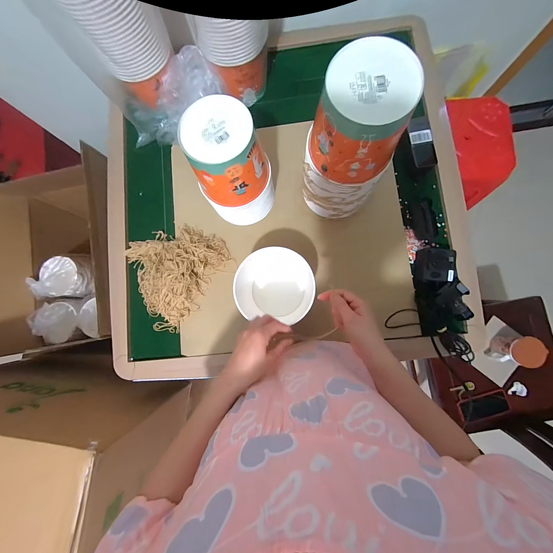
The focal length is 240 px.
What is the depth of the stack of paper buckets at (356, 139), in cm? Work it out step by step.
Edge pixels: (397, 39), (314, 213)
Real size ≈ 38.4 cm
Size in the image = √((397 − 314)² + (213 − 39)²) = 193 px
Distance from the camera = focal length × real size / size in the image = 240 × 38.4 / 193 = 47.8 cm
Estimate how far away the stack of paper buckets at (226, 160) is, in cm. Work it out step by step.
Edge pixels: (201, 98), (258, 221)
Real size ≈ 28.9 cm
Size in the image = √((258 − 201)² + (221 − 98)²) = 136 px
Distance from the camera = focal length × real size / size in the image = 240 × 28.9 / 136 = 51.0 cm
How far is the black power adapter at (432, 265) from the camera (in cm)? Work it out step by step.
Edge pixels: (413, 264), (456, 264)
Real size ≈ 10.2 cm
Size in the image = 456 − 413 = 43 px
Distance from the camera = focal length × real size / size in the image = 240 × 10.2 / 43 = 56.9 cm
